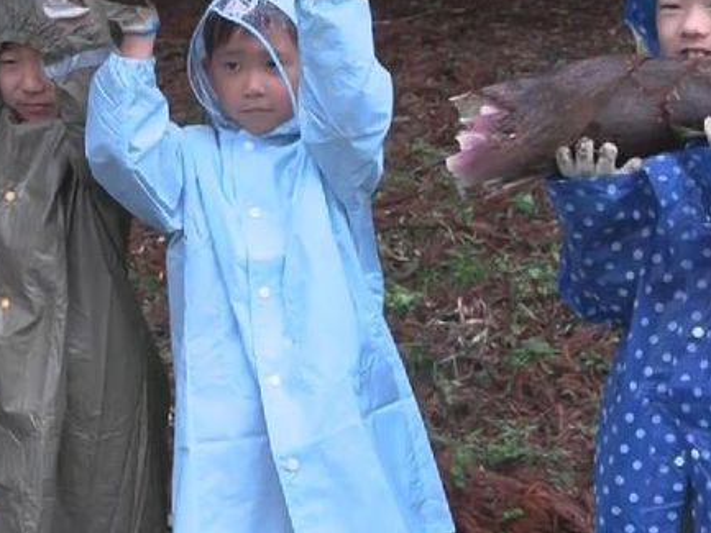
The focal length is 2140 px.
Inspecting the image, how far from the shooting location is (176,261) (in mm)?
4268

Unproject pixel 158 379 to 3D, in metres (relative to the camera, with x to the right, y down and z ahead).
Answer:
(-0.41, 0.24, 4.47)

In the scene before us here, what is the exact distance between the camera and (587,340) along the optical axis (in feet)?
22.2

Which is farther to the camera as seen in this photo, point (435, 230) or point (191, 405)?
point (435, 230)

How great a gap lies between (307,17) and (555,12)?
303 inches

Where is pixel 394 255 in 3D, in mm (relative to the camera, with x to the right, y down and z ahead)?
(135, -40, 7520)

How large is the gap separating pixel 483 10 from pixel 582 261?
7.64 m

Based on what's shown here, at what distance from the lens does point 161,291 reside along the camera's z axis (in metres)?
7.29

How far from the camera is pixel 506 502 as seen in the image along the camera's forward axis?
19.0 feet

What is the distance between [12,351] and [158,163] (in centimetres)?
51

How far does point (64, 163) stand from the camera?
4.36 m

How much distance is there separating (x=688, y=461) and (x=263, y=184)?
37.8 inches

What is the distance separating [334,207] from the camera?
13.9 ft

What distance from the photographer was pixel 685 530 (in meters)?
4.05

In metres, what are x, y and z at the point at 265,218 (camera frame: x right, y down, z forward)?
(-0.18, -0.09, 4.18)

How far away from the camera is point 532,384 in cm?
650

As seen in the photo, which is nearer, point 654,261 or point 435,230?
point 654,261

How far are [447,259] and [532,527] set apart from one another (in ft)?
6.15

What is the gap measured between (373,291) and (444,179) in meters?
3.91

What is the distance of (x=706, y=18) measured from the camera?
3969 millimetres

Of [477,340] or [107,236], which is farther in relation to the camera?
[477,340]
